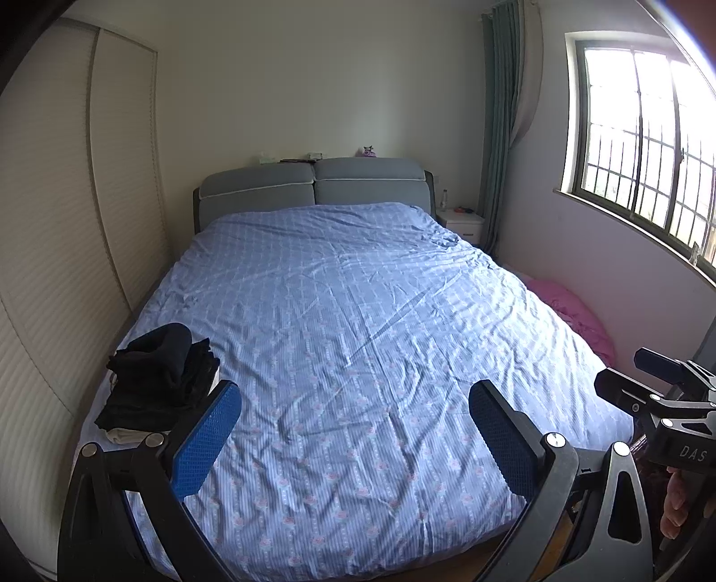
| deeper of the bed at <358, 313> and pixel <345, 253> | Pixel <345, 253> |
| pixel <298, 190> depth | 1.90 m |
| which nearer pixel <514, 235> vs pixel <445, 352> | Pixel <445, 352> |
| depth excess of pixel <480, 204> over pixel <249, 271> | 1.25 m |
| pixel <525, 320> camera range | 0.89 m |
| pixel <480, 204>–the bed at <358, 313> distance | 2.22 m |
